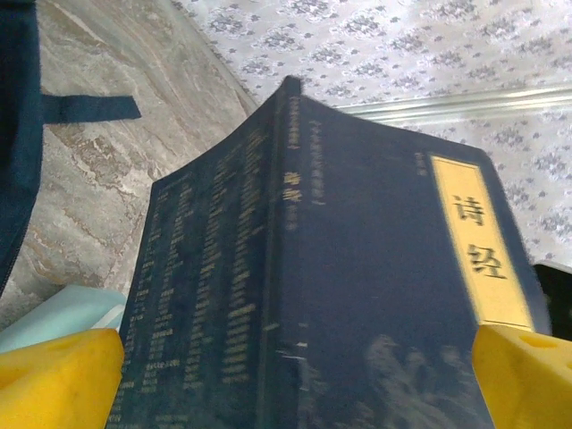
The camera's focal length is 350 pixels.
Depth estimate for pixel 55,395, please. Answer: 7.0 cm.
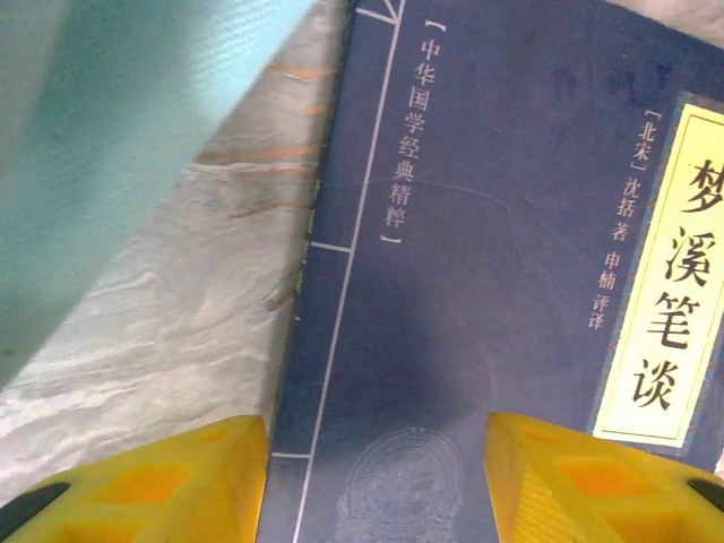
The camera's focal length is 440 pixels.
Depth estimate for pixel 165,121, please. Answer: 9.1 cm.
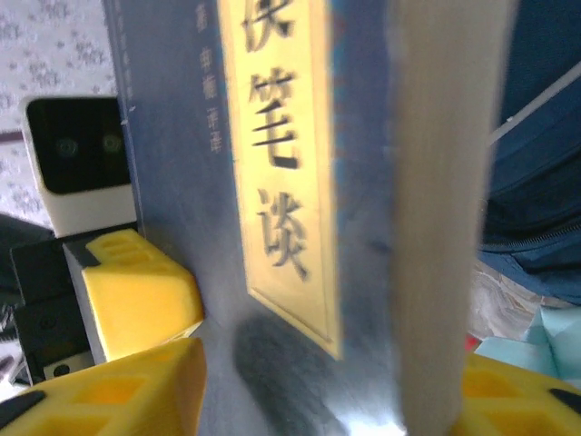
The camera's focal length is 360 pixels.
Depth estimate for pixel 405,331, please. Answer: 4.8 cm.
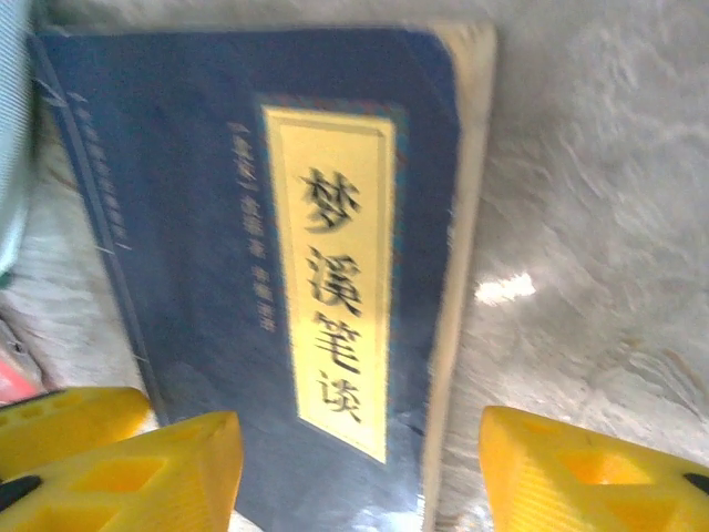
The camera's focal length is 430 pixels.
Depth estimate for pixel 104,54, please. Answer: 11.7 cm.
